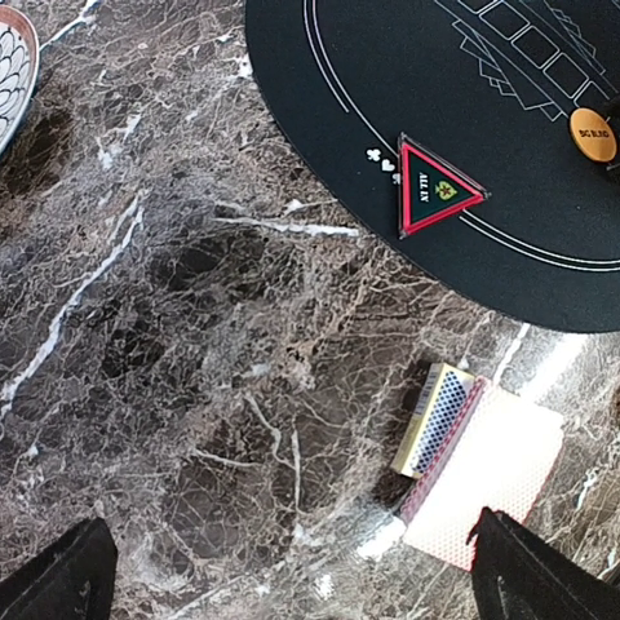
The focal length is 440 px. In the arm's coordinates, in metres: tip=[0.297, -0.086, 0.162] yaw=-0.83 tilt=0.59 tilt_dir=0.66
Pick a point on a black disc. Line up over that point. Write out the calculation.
Black disc: at (566, 251)
Going straight down, the gripper lands at: (277, 454)
Gap right in the image ≈ 0.201 m
Gap up in the image ≈ 0.120 m
Image right, in the arm's axes = (cos(yaw), sin(yaw)) = (cos(-0.83), sin(-0.83)) = (0.675, -0.738)
Image up, in the arm's axes = (-sin(yaw), cos(yaw)) = (0.738, 0.675)
Move = gap right × image right + gap up × image up = 0.201 × (0.675, -0.738) + 0.120 × (0.738, 0.675) = (0.224, -0.067) m
New position = tip + move = (0.297, -0.086) + (0.224, -0.067) = (0.521, -0.153) m
Distance to move = √(0.224² + (-0.067)²) = 0.234 m
Lined up already (within 0.02 m)? 0.234 ≥ 0.02, so no
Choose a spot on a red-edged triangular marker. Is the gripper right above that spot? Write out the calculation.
Red-edged triangular marker: at (437, 190)
Going straight down, the gripper lands at: (277, 454)
Gap right in the image ≈ 0.101 m
Gap up in the image ≈ 0.155 m
Image right, in the arm's axes = (cos(yaw), sin(yaw)) = (cos(-0.83), sin(-0.83)) = (0.675, -0.738)
Image up, in the arm's axes = (-sin(yaw), cos(yaw)) = (0.738, 0.675)
Move = gap right × image right + gap up × image up = 0.101 × (0.675, -0.738) + 0.155 × (0.738, 0.675) = (0.183, 0.030) m
New position = tip + move = (0.297, -0.086) + (0.183, 0.030) = (0.480, -0.056) m
Distance to move = √(0.183² + 0.030²) = 0.185 m
Lined up (within 0.02 m)? 0.185 ≥ 0.02, so no
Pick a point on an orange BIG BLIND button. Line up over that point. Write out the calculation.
Orange BIG BLIND button: at (594, 136)
Going straight down, the gripper lands at: (277, 454)
Gap right in the image ≈ 0.254 m
Gap up in the image ≈ 0.217 m
Image right, in the arm's axes = (cos(yaw), sin(yaw)) = (cos(-0.83), sin(-0.83)) = (0.675, -0.738)
Image up, in the arm's axes = (-sin(yaw), cos(yaw)) = (0.738, 0.675)
Move = gap right × image right + gap up × image up = 0.254 × (0.675, -0.738) + 0.217 × (0.738, 0.675) = (0.332, -0.041) m
New position = tip + move = (0.297, -0.086) + (0.332, -0.041) = (0.629, -0.127) m
Distance to move = √(0.332² + (-0.041)²) = 0.335 m
Lined up already (within 0.02 m)? 0.335 ≥ 0.02, so no
